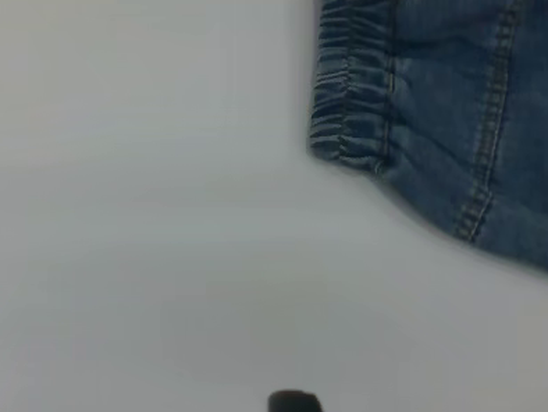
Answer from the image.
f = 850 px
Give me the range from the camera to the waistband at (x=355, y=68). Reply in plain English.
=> Looking through the camera, the waistband at (x=355, y=68) is about 47.4 cm away.
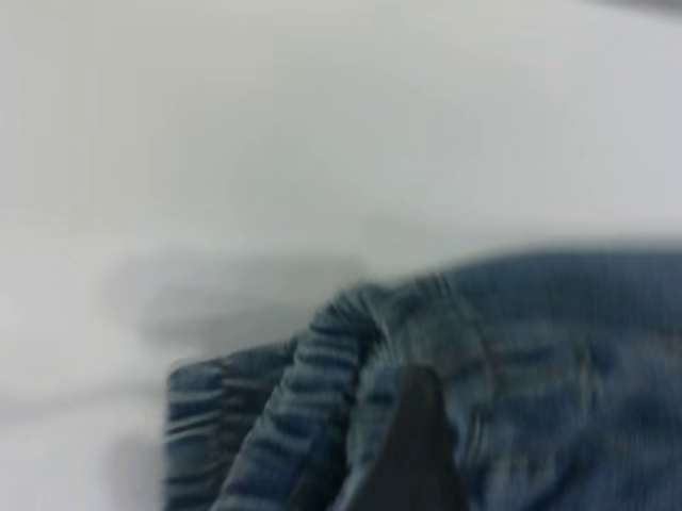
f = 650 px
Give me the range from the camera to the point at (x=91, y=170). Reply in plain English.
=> Looking through the camera, the point at (x=91, y=170) is about 19.6 cm away.
